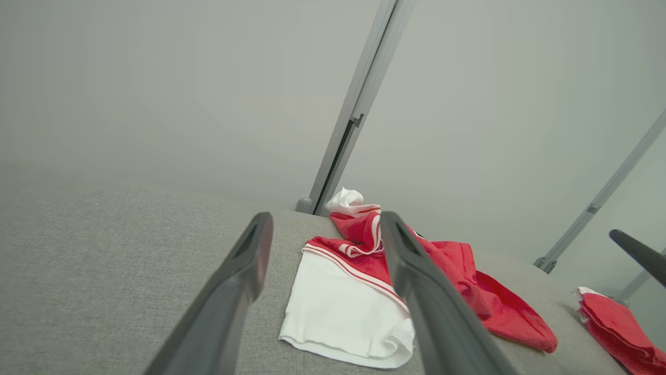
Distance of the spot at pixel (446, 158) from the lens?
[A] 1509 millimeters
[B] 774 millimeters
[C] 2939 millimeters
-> B
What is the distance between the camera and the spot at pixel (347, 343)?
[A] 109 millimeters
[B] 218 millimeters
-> B
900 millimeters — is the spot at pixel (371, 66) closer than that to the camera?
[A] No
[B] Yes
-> B
